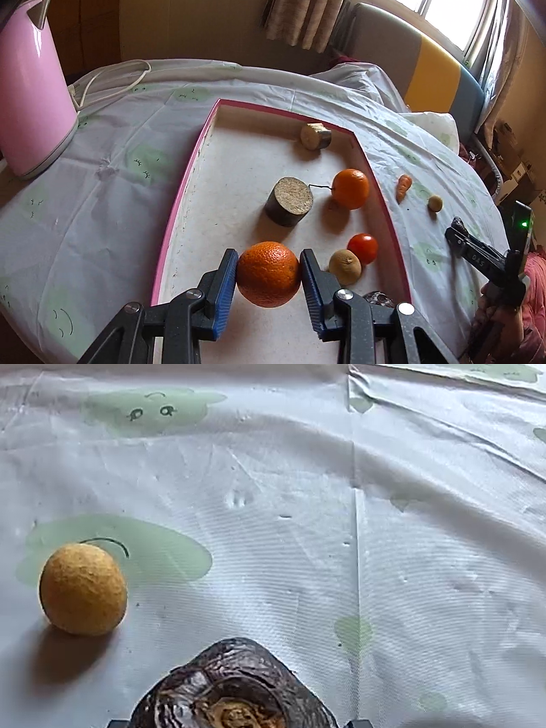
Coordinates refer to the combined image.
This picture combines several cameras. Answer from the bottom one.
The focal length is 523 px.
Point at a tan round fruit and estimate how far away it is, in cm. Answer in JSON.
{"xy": [83, 590], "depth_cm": 13.6}
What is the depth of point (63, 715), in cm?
13.0
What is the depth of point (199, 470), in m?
0.195
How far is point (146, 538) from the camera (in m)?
0.173
